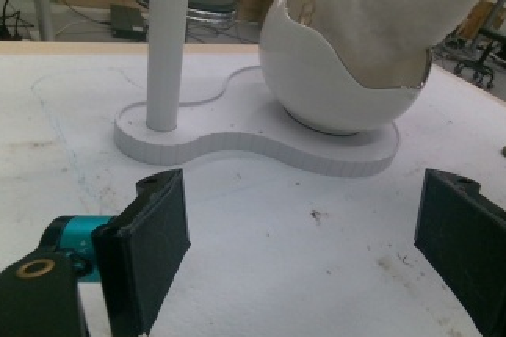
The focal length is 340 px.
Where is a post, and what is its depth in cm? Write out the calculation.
Pixel: (163, 63)
Edges: (147, 64), (180, 66)
Apparent span = √((180 − 147)² + (66 − 64)²) = 33 px
Physical span ≈ 1.9 cm
Distance from the camera = focal length × physical span / apparent span = 340 × 1.9 / 33 = 19.6 cm
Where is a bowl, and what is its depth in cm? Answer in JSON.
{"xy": [332, 86], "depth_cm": 23.2}
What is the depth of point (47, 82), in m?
0.26
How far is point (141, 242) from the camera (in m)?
0.07
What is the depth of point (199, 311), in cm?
15.4
